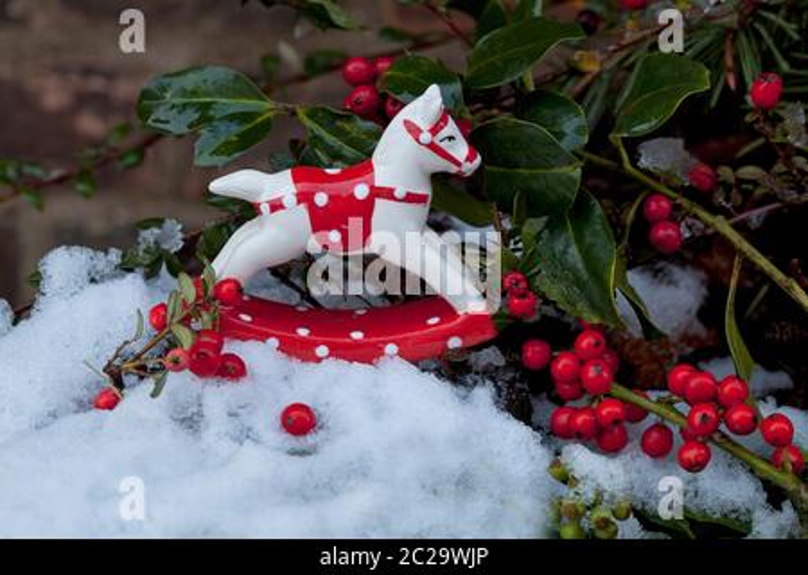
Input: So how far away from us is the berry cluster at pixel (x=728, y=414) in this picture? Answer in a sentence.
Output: The range from the camera to the berry cluster at pixel (x=728, y=414) is 44.2 centimetres.
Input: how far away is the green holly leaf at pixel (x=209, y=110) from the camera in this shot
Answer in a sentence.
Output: Looking through the camera, the green holly leaf at pixel (x=209, y=110) is about 49.5 centimetres away.
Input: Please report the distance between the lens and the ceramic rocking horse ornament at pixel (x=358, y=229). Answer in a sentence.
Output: The ceramic rocking horse ornament at pixel (x=358, y=229) sits 46.0 centimetres from the camera.
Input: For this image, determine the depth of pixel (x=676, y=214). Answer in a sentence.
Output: Pixel (x=676, y=214) is at a depth of 50.8 centimetres.
